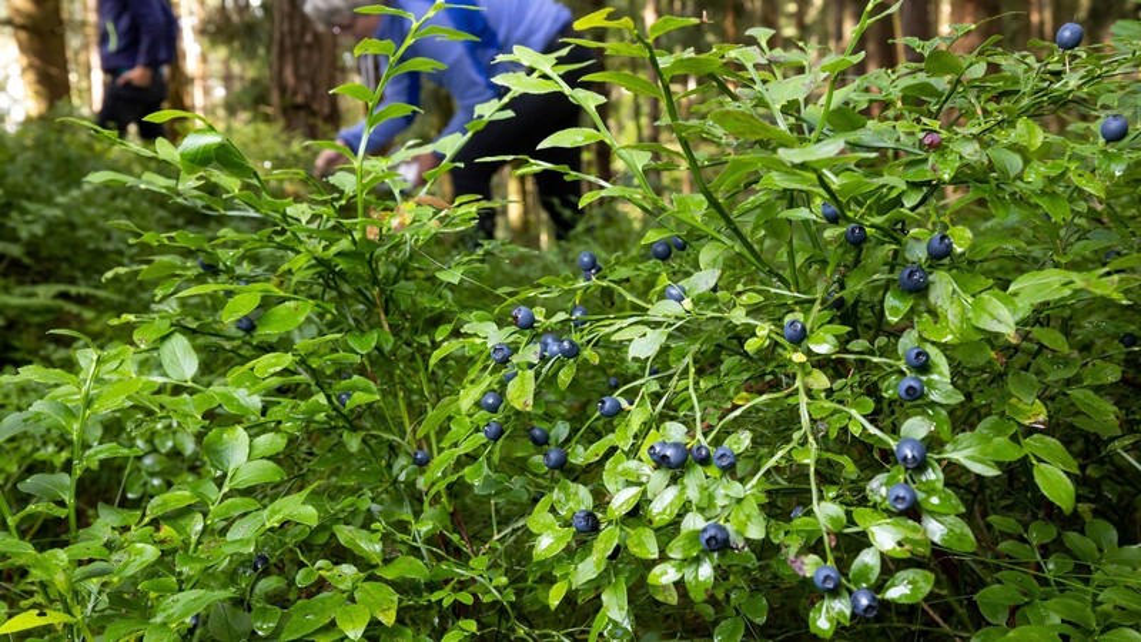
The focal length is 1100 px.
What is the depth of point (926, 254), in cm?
93.3
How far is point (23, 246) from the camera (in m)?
3.126
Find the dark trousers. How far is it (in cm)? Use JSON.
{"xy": [525, 144], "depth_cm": 315.2}
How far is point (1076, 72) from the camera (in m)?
1.066
